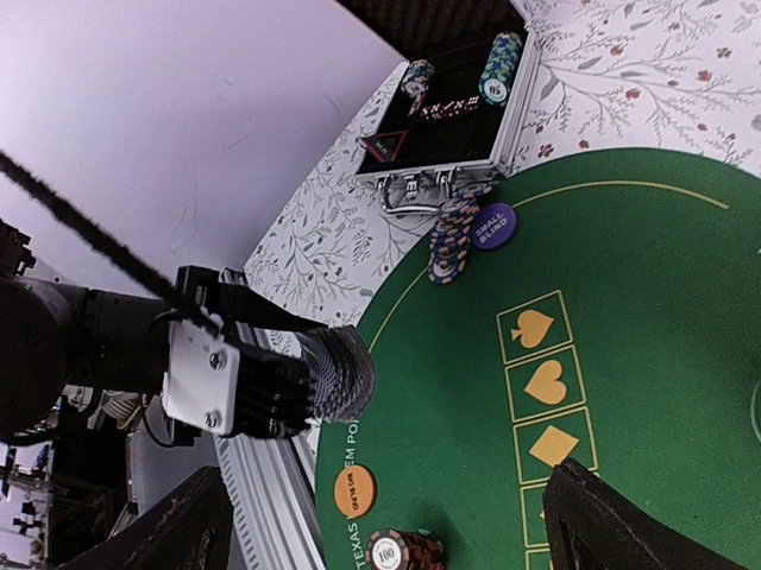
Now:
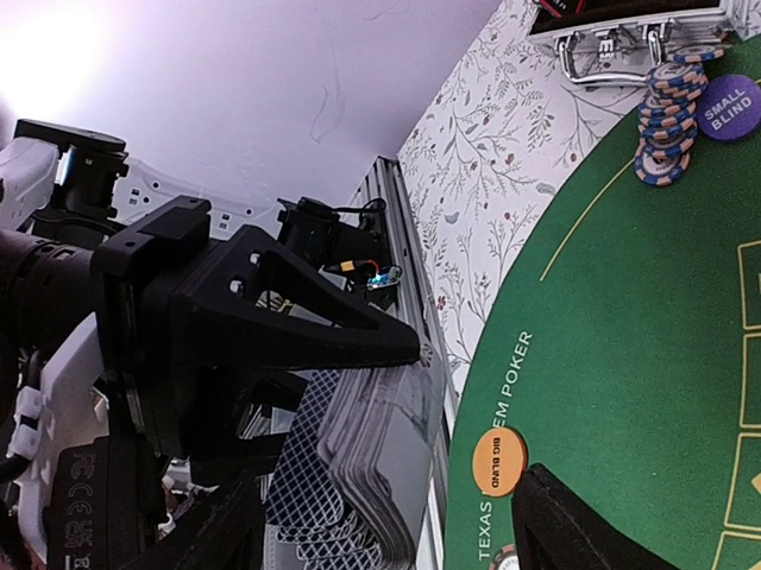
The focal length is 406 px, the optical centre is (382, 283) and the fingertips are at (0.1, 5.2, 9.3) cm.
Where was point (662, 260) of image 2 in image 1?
[449, 332]
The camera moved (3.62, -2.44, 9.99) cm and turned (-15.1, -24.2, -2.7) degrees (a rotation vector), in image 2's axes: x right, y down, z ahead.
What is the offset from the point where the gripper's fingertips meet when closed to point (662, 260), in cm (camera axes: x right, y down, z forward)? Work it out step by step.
Match in image 1: (449, 332)
Lens distortion: too large to triangulate
Depth by eye: about 18.7 cm
Right of the camera: about 15.5 cm
Down from the camera: about -1.3 cm
From the fingertips = (right, down, depth) - fingertips = (15.5, -1.3, 18.7) - (0.1, 5.2, 9.3) = (15.4, -6.5, 9.4) cm
Between the fingers? no
